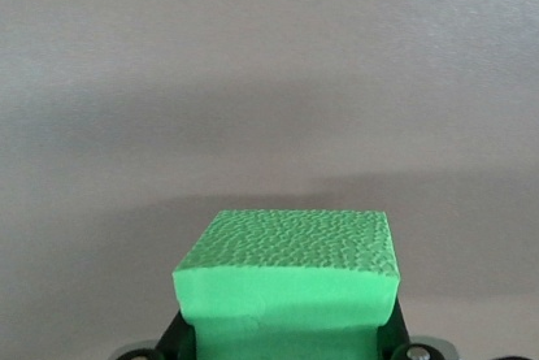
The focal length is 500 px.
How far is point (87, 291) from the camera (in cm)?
24.6
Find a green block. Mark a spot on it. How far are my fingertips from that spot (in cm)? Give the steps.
Where the fingertips would meet: pixel (292, 311), depth: about 16.4 cm
Green block: pixel (286, 294), depth: about 12.9 cm
Ahead = object depth - fingertip depth = 12.9 - 16.4 = -3.5 cm
Right of the fingertips: about 0.1 cm
Down from the fingertips: about -1.7 cm
Straight-line distance = sqrt(ahead^2 + right^2 + down^2) = sqrt((-3.5)^2 + 0.1^2 + (-1.7)^2) = 3.9 cm
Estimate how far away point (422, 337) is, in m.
0.249
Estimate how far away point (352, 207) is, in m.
0.240
